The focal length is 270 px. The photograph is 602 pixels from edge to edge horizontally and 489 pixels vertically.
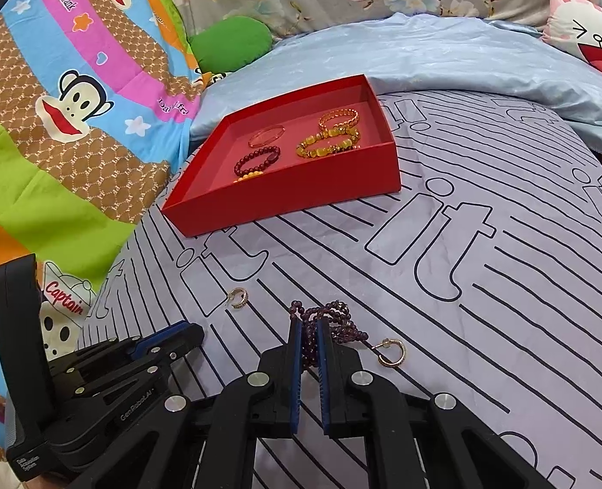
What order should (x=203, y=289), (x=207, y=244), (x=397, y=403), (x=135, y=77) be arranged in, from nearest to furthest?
(x=397, y=403), (x=203, y=289), (x=207, y=244), (x=135, y=77)

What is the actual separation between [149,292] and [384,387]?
0.907 ft

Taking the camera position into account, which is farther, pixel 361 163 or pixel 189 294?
pixel 189 294

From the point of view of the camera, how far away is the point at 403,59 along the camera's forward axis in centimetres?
38.6

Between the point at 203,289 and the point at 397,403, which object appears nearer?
the point at 397,403

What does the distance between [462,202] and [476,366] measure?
133mm

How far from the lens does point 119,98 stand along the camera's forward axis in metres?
0.457

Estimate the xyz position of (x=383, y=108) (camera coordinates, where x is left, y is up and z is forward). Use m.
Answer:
(-0.117, 0.197, 0.337)

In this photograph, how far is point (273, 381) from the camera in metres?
0.072

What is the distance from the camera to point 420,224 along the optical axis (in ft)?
0.634

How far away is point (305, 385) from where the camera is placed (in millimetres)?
150

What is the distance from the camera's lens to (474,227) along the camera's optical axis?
0.173 m

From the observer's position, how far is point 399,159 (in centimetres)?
25.2

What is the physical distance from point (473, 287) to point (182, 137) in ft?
1.853

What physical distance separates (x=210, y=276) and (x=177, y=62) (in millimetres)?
806

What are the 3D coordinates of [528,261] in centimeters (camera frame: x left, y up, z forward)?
(-16.0, -0.9, 13.8)

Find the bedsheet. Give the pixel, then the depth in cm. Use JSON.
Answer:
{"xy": [503, 316], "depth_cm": 12.6}

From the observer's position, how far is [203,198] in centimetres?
24.2
